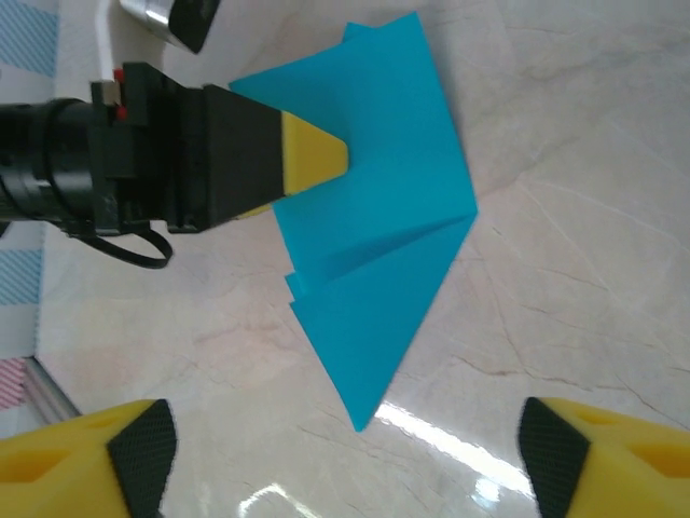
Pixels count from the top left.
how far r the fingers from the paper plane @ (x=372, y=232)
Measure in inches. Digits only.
5.0
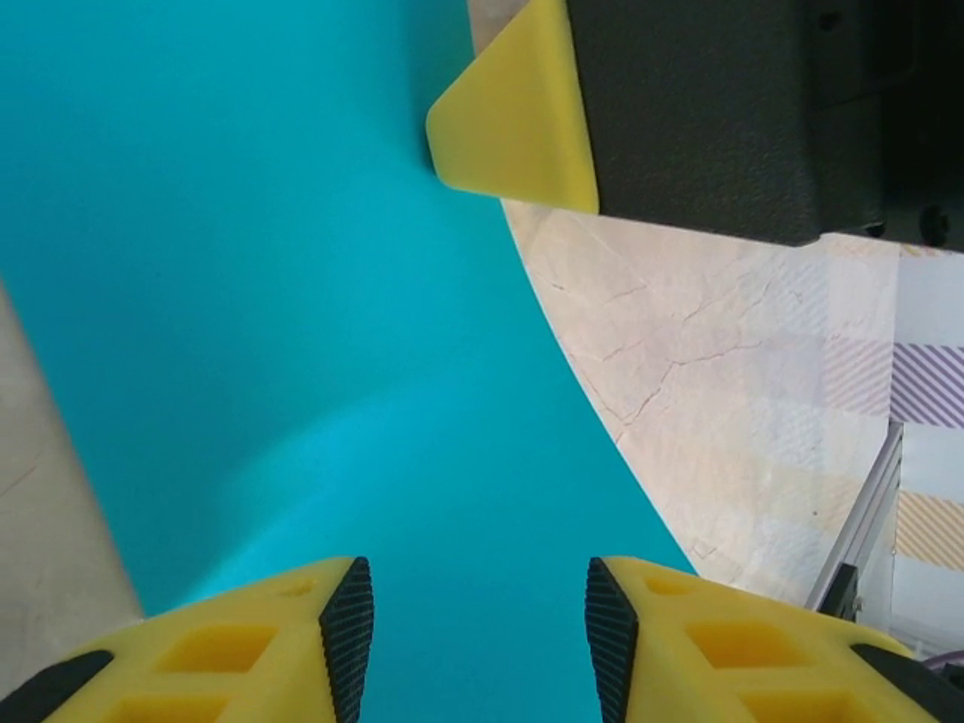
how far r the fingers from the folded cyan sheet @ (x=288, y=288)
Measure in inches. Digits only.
2.3
